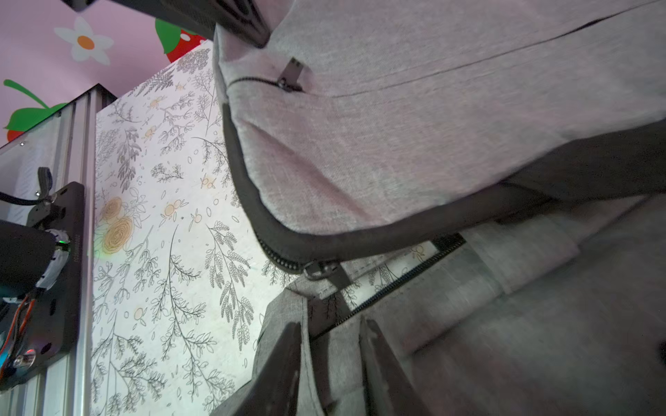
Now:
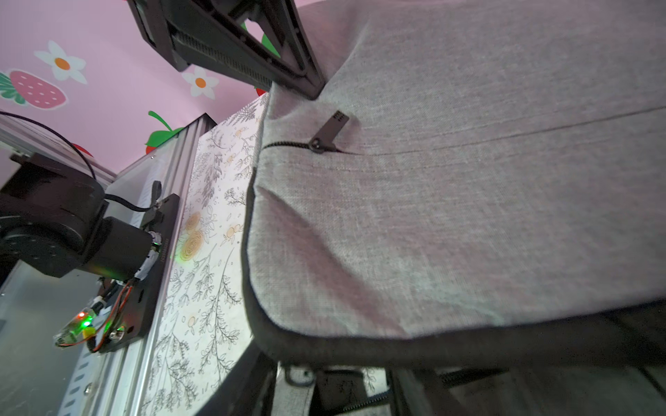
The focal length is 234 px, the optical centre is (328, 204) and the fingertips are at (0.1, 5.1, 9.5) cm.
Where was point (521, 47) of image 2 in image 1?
[432, 4]
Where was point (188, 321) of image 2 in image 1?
[134, 315]
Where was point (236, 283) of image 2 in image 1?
[190, 258]
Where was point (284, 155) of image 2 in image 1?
[257, 89]
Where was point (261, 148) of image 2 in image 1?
[226, 84]
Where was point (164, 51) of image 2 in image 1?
out of view
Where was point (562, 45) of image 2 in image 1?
[459, 4]
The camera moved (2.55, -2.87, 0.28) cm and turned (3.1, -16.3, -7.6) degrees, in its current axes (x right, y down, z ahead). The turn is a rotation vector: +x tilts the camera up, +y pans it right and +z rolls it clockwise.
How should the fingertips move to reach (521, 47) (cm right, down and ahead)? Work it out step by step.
Same point in image 1: (432, 4)
Lens distortion: small, but non-square pixels can throw off triangulation
Depth ≈ 11.7 cm
Right of the camera ≈ 9.7 cm
Down from the camera ≈ -7.4 cm
Offset = (right, down, depth) − fingertips = (9.7, -7.4, 11.7) − (0.1, 5.1, 9.5) = (9.6, -12.5, 2.2) cm
Between the fingers? no
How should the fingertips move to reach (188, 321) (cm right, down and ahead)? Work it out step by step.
Same point in image 1: (134, 315)
Lens distortion: small
Corrected for the turn = (134, 315) rotated by (-3.1, 16.3, 7.6) degrees = (213, 291)
Disparity in y = 291 − 321 = -30 px
Pixels from centre = 291 − 204 = 87 px
Depth = (focal length × move down − pixels from centre × move ahead) ÷ disparity = (234 × (-2.87) − 87 × 0.28) ÷ (-30) = (-671.58 − 24.36) ÷ (-30) = -695.94 ÷ (-30) = 23.2 cm
Right of the camera ≈ -13.9 cm
Down from the camera ≈ 10.9 cm
Offset = (right, down, depth) − fingertips = (-13.9, 10.9, 23.2) − (0.1, 5.1, 9.5) = (-14.0, 5.8, 13.7) cm
Between the fingers? no
